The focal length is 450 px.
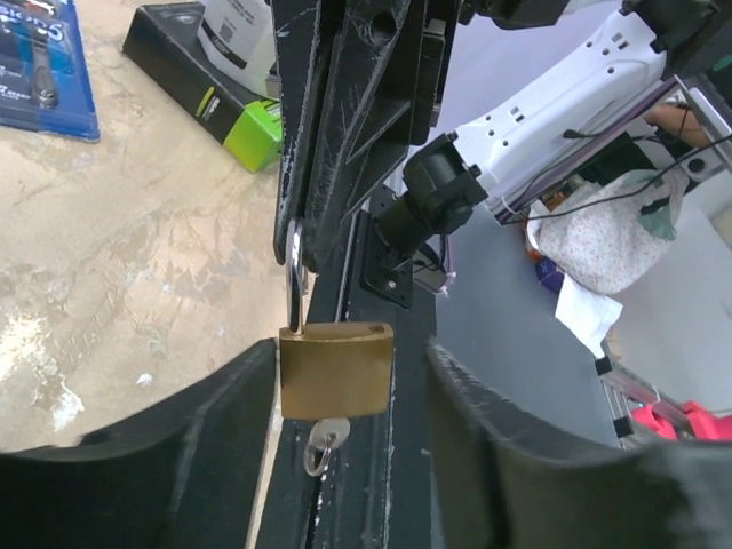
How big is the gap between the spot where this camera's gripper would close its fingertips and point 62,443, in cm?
21.4

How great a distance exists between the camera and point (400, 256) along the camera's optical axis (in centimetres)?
55.3

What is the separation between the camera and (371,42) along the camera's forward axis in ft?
0.46

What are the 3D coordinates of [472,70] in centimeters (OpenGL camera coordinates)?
(15.8, 32.9, -70.1)

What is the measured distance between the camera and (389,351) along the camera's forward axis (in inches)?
5.79

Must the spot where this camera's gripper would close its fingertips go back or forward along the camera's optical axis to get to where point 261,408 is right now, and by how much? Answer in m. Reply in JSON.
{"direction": "back", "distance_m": 0.021}

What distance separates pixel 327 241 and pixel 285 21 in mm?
73

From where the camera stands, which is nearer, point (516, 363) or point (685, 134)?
point (516, 363)

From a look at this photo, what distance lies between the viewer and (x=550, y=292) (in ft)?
2.70

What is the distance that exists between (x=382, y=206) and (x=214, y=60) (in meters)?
0.26

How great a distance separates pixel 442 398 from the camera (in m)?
0.11

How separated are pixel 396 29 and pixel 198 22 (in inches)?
17.27

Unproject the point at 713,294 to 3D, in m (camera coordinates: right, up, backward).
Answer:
(1.654, -0.080, -2.145)

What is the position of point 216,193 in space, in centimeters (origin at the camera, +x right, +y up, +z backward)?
(-15.3, 8.3, -43.6)

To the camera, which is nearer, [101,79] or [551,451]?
[551,451]

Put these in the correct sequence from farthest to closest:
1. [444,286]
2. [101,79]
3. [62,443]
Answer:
[444,286] → [101,79] → [62,443]

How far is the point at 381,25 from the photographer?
140mm

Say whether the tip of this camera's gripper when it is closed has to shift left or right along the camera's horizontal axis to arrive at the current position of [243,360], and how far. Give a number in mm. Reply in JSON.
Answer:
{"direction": "left", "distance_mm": 27}

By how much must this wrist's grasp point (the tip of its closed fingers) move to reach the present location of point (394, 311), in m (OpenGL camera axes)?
(0.031, -0.013, -0.355)

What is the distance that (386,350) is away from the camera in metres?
0.15

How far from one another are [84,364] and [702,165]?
906 mm

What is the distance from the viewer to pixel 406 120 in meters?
0.18

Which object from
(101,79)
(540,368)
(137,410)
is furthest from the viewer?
(540,368)

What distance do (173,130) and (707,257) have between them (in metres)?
2.67

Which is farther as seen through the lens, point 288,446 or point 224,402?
point 288,446

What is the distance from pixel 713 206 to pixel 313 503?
2917 millimetres

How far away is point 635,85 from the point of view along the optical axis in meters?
0.42
